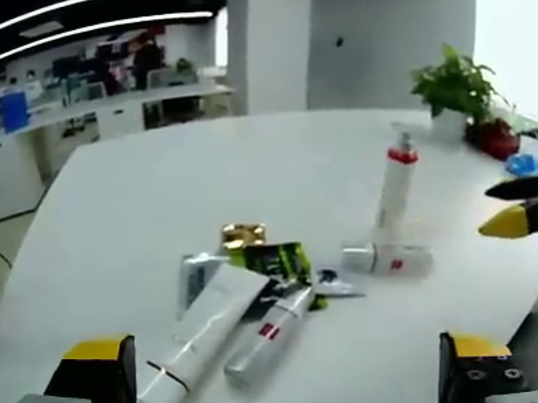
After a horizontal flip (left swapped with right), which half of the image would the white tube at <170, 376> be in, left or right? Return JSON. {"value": "right"}
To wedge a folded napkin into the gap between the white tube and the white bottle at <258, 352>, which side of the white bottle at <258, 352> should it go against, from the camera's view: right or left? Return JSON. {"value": "left"}
